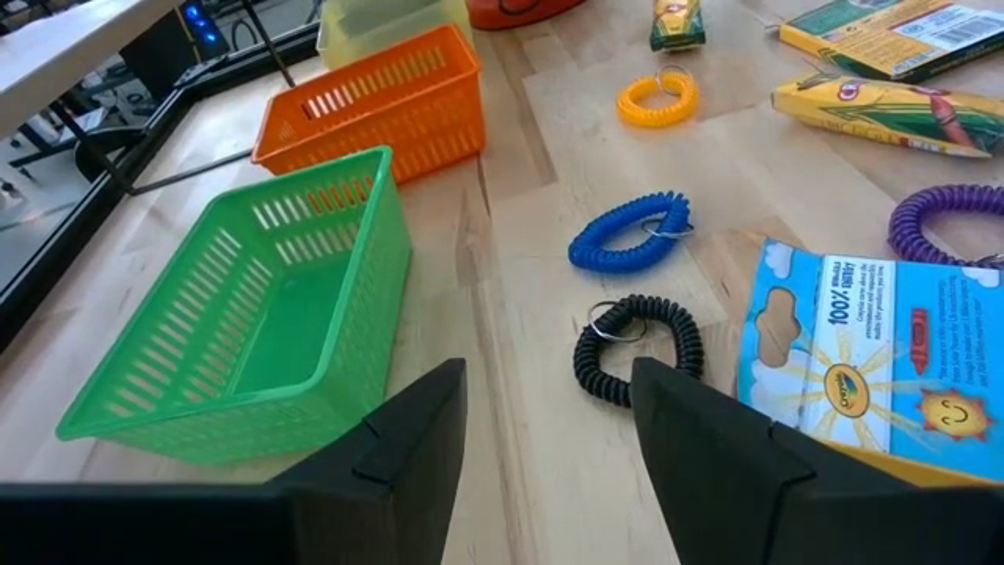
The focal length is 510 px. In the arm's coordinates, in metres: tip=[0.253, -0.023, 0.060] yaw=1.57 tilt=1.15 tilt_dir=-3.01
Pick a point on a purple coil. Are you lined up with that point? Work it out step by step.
Purple coil: at (953, 196)
Going straight down, the gripper lands at: (610, 513)
Gap right in the picture ≈ 0.155 m
Gap up in the picture ≈ 0.104 m
Picture right, in the arm's axes = (cos(yaw), sin(yaw)) = (cos(1.57), sin(1.57)) = (0.001, 1.000)
Picture up, in the arm's axes = (-sin(yaw), cos(yaw)) = (-1.000, 0.001)
Move = gap right × picture right + gap up × picture up = 0.155 × (0.001, 1.000) + 0.104 × (-1.000, 0.001) = (-0.104, 0.155) m
Target = tip + move = (0.253, -0.023) + (-0.104, 0.155) = (0.149, 0.132) m
Length of the move = √((-0.104)² + 0.155²) = 0.187 m
Lined up (within 0.02 m)? 0.187 ≥ 0.02, so no
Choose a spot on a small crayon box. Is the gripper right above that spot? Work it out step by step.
Small crayon box: at (935, 120)
Going straight down, the gripper lands at: (610, 513)
Gap right in the picture ≈ 0.163 m
Gap up in the picture ≈ 0.138 m
Picture right, in the arm's axes = (cos(yaw), sin(yaw)) = (cos(1.57), sin(1.57)) = (0.001, 1.000)
Picture up, in the arm's axes = (-sin(yaw), cos(yaw)) = (-1.000, 0.001)
Move = gap right × picture right + gap up × picture up = 0.163 × (0.001, 1.000) + 0.138 × (-1.000, 0.001) = (-0.138, 0.163) m
Target = tip + move = (0.253, -0.023) + (-0.138, 0.163) = (0.115, 0.140) m
Length of the move = √((-0.138)² + 0.163²) = 0.214 m
Lined up (within 0.02 m)? 0.214 ≥ 0.02, so no
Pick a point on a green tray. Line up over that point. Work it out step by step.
Green tray: at (239, 375)
Going straight down, the gripper lands at: (610, 513)
Gap right in the picture ≈ -0.175 m
Gap up in the picture ≈ 0.086 m
Picture right, in the arm's axes = (cos(yaw), sin(yaw)) = (cos(1.57), sin(1.57)) = (0.001, 1.000)
Picture up, in the arm's axes = (-sin(yaw), cos(yaw)) = (-1.000, 0.001)
Move = gap right × picture right + gap up × picture up = -0.175 × (0.001, 1.000) + 0.086 × (-1.000, 0.001) = (-0.086, -0.175) m
Target = tip + move = (0.253, -0.023) + (-0.086, -0.175) = (0.167, -0.198) m
Length of the move = √((-0.086)² + (-0.175)²) = 0.195 m
Lined up before moving (within 0.02 m)? 0.195 ≥ 0.02, so no
